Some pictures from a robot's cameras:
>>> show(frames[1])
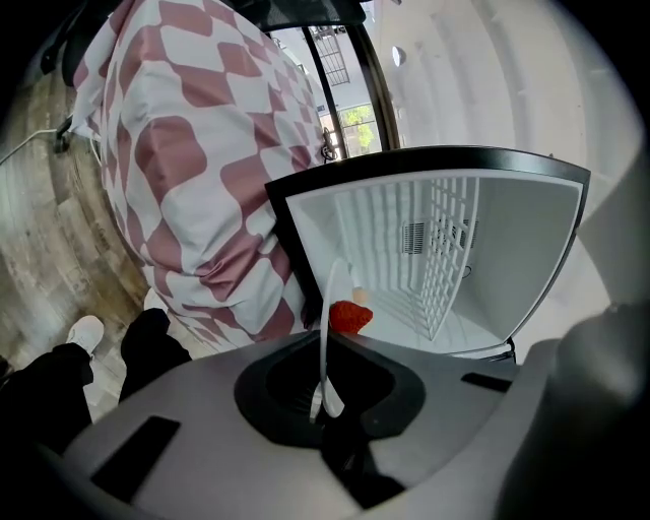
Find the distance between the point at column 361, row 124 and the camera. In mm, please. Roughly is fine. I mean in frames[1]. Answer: about 510 mm
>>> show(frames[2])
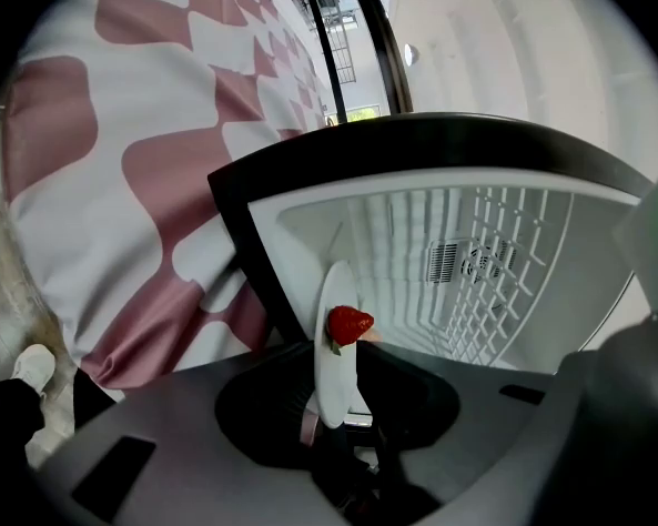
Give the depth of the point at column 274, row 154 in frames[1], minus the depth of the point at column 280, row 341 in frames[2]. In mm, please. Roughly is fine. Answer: 52 mm
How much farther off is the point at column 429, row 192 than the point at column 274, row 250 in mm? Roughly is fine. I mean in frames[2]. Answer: about 128 mm
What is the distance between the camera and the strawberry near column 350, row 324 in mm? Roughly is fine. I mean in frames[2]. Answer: about 118 mm
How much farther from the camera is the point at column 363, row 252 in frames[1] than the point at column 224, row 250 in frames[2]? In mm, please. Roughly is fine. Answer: 309 mm
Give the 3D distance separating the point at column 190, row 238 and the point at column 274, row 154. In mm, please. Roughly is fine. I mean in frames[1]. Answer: about 186 mm
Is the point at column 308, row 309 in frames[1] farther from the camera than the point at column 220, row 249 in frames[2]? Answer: yes
